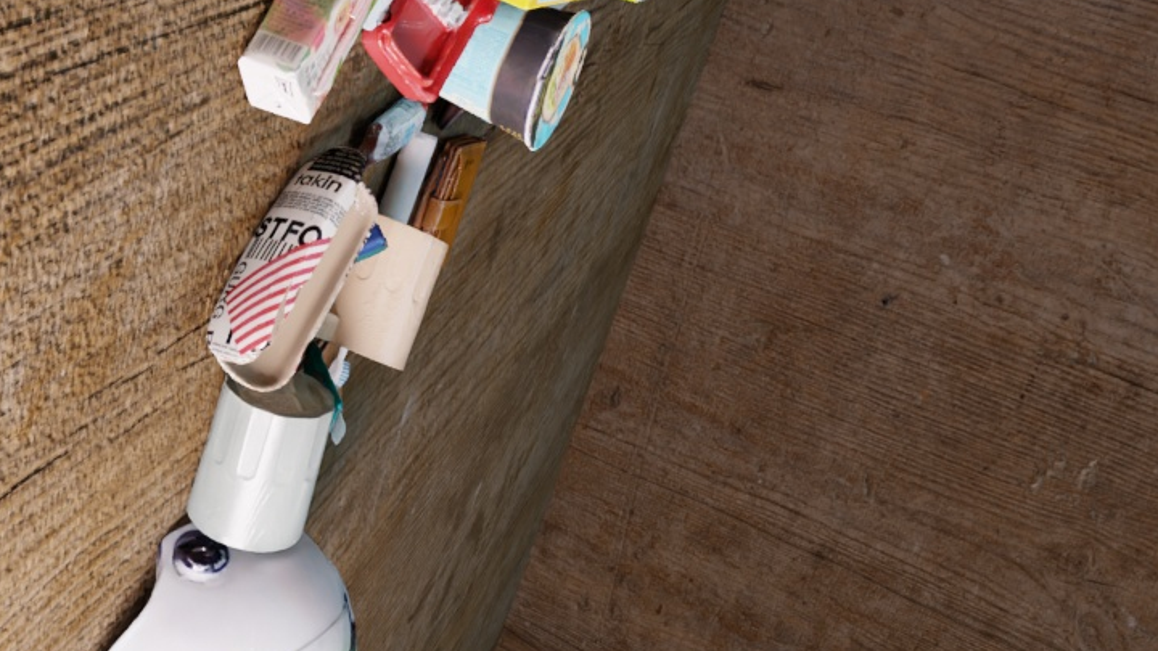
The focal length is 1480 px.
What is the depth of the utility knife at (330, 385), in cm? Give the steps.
Edges: (309, 343), (343, 437)
Physical span parallel to the image plane ~ 7.3 cm
Apparent span = sqrt((343 - 309)**2 + (437 - 343)**2) = 100 px
Depth = focal length * physical span / apparent span = 1480 * 7.3 / 100 = 108.0 cm
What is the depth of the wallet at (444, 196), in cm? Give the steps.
Edges: (469, 135), (433, 237)
Physical span parallel to the image plane ~ 9.9 cm
Apparent span = sqrt((469 - 433)**2 + (237 - 135)**2) = 108 px
Depth = focal length * physical span / apparent span = 1480 * 9.9 / 108 = 135.7 cm
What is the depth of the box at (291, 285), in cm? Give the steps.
Edges: (358, 150), (230, 377)
Physical span parallel to the image plane ~ 17.1 cm
Apparent span = sqrt((358 - 230)**2 + (377 - 150)**2) = 261 px
Depth = focal length * physical span / apparent span = 1480 * 17.1 / 261 = 97.0 cm
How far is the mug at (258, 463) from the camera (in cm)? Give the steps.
Edges: (300, 372), (252, 553)
Physical span parallel to the image plane ~ 13.2 cm
Apparent span = sqrt((300 - 252)**2 + (553 - 372)**2) = 187 px
Depth = focal length * physical span / apparent span = 1480 * 13.2 / 187 = 104.5 cm
